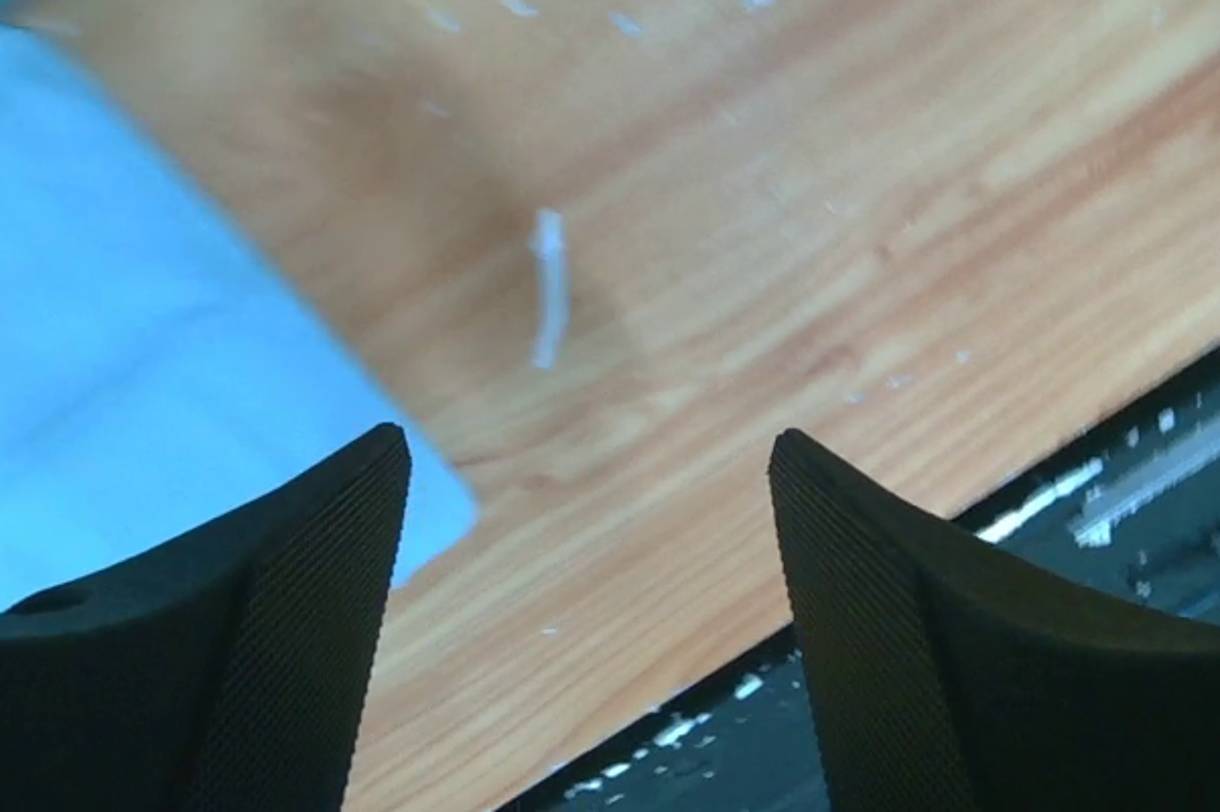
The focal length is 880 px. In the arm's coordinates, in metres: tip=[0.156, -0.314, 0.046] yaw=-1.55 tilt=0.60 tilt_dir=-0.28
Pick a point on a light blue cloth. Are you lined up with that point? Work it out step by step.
Light blue cloth: pixel (31, 376)
Spot straight below the gripper: (547, 362)
Error right in the image ≈ -0.103 m
Error up in the image ≈ 0.002 m
Image right, in the arm's axes = (cos(yaw), sin(yaw)) = (cos(-1.55), sin(-1.55)) = (0.021, -1.000)
Image up, in the arm's axes = (-sin(yaw), cos(yaw)) = (1.000, 0.021)
Move = error right × image right + error up × image up = -0.103 × (0.021, -1.000) + 0.002 × (1.000, 0.021) = (0.000, 0.103) m
Target = tip + move = (0.156, -0.314) + (0.000, 0.103) = (0.156, -0.211) m
Length of the move = √(0.000² + 0.103²) = 0.103 m
Lined up (within 0.02 m)? 0.103 ≥ 0.02, so no
